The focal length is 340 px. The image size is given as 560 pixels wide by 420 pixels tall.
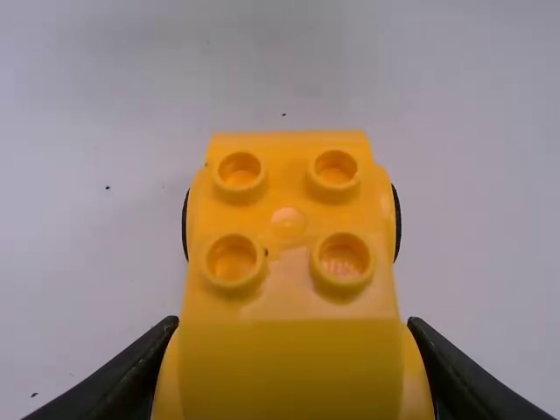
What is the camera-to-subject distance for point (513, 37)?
0.18 metres

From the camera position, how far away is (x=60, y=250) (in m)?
0.12

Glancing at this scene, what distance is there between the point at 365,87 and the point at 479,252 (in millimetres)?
89

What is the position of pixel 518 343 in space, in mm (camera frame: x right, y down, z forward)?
(70, 39, 102)

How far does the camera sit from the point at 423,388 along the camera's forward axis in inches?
2.68

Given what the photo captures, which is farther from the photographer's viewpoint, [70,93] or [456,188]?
[70,93]

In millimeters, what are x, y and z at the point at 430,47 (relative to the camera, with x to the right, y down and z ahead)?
(74, -85, 174)

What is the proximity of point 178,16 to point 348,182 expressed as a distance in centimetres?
18.5

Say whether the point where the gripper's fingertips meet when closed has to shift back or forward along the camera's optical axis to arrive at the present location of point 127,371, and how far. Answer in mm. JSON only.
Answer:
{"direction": "back", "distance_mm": 30}

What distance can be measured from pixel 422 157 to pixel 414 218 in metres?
0.03

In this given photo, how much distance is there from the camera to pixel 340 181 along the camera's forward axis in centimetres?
6.2

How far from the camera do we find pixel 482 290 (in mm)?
110

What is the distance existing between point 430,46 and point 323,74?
60mm

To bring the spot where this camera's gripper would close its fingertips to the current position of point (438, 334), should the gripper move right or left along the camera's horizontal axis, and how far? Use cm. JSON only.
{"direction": "right", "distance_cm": 3.5}

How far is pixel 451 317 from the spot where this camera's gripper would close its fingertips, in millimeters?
52

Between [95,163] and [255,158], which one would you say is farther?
[95,163]

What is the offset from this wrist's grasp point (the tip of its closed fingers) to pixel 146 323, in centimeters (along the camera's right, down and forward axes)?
(-4.5, 0.0, 1.1)

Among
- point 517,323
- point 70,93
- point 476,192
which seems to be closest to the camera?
point 517,323

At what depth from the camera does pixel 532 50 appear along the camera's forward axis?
0.17m

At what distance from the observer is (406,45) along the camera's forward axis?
0.573 ft

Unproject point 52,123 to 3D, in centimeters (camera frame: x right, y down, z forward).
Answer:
(-10.4, -4.0, 15.0)

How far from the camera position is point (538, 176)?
0.435ft

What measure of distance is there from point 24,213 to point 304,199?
122 millimetres

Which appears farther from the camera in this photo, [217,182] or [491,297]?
[491,297]

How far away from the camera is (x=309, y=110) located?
0.15m

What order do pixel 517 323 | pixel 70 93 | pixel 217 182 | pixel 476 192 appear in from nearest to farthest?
1. pixel 217 182
2. pixel 517 323
3. pixel 476 192
4. pixel 70 93
